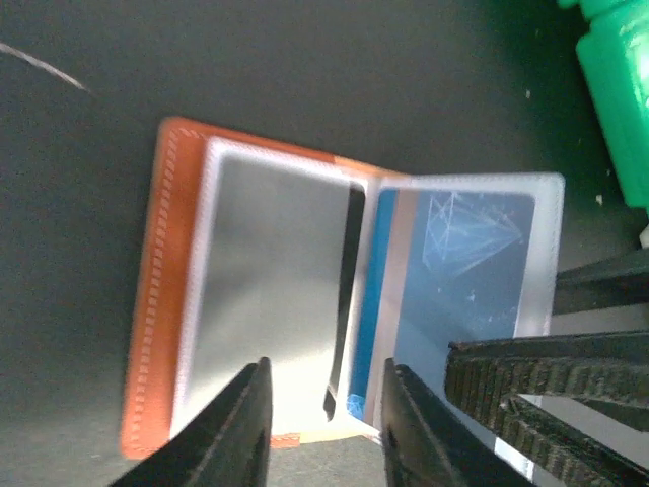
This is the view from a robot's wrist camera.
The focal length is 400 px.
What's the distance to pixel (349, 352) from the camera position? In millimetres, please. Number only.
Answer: 152
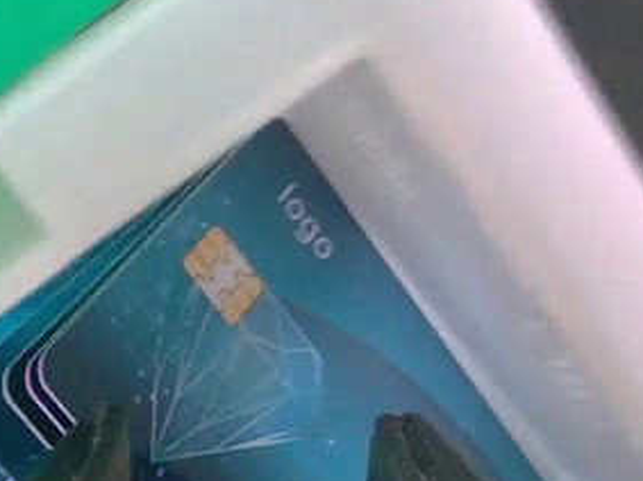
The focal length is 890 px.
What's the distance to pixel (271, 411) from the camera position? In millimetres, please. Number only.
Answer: 115
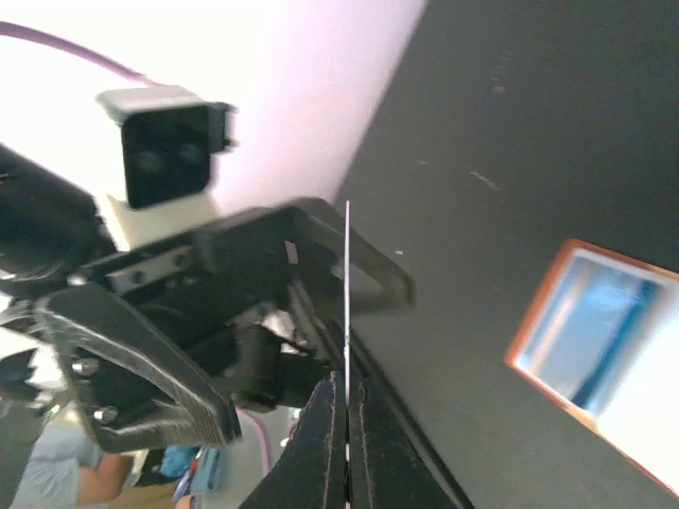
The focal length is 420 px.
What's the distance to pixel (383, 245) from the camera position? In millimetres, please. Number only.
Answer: 530
